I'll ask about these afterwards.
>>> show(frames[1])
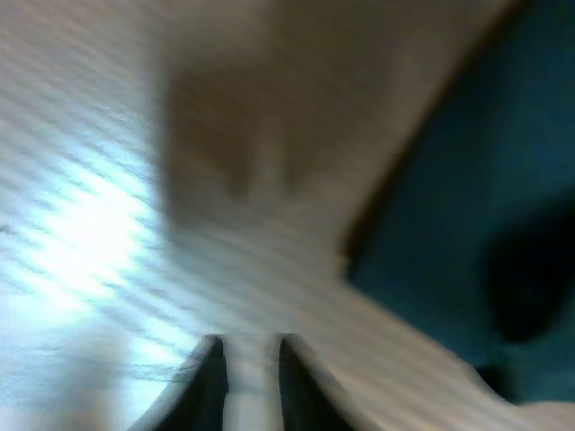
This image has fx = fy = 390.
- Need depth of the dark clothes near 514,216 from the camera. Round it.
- The camera's distance to the dark clothes near 514,216 comes out to 15 centimetres.
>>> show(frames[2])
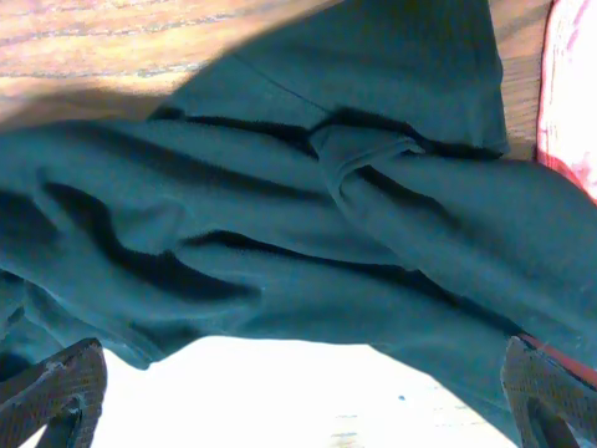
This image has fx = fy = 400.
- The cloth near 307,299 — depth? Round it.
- The cloth near 307,299 is at a depth of 28 centimetres.
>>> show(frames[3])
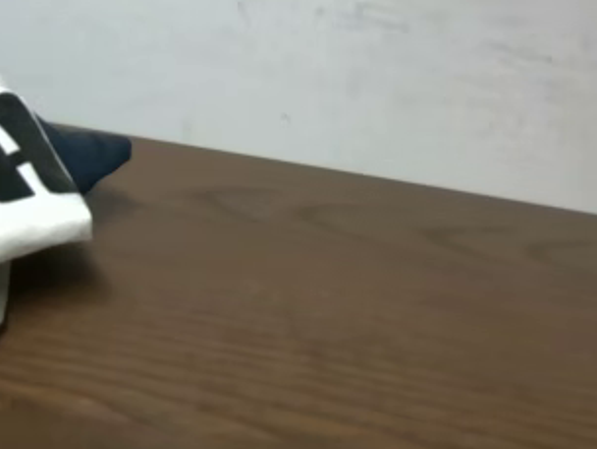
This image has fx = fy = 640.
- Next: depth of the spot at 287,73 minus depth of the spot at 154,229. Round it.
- Behind the spot at 154,229, at a greater camera distance, sits the spot at 287,73, by 11 centimetres.
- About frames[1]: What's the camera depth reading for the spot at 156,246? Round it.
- The spot at 156,246 lies at roughly 13 centimetres from the camera.
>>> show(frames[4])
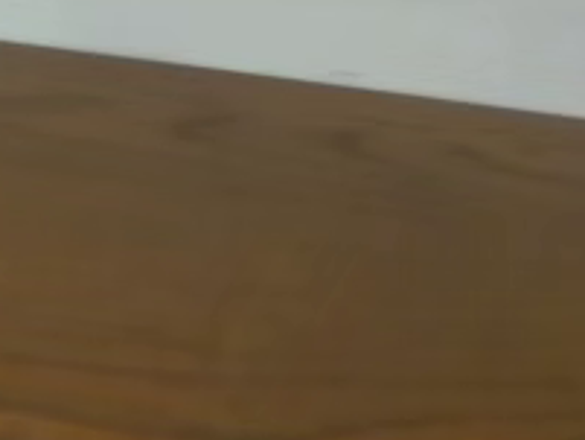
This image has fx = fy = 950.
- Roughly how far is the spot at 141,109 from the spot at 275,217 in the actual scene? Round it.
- The spot at 141,109 and the spot at 275,217 are 12 centimetres apart.
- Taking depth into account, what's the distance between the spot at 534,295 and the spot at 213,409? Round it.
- Measured in 3D, the distance from the spot at 534,295 to the spot at 213,409 is 18 centimetres.
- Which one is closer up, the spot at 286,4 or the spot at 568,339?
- In the depth comparison of the spot at 286,4 and the spot at 568,339, the closer one is the spot at 568,339.
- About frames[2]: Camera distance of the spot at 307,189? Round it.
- The spot at 307,189 lies at roughly 25 centimetres from the camera.
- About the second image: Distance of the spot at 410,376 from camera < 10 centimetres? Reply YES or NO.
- NO
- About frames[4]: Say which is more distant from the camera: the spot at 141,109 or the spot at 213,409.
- Of the spot at 141,109 and the spot at 213,409, the one with the larger depth is the spot at 141,109.
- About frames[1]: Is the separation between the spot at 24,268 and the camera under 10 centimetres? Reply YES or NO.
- NO
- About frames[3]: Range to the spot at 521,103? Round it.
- The depth of the spot at 521,103 is 59 centimetres.
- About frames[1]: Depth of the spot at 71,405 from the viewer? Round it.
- The spot at 71,405 lies at roughly 14 centimetres from the camera.
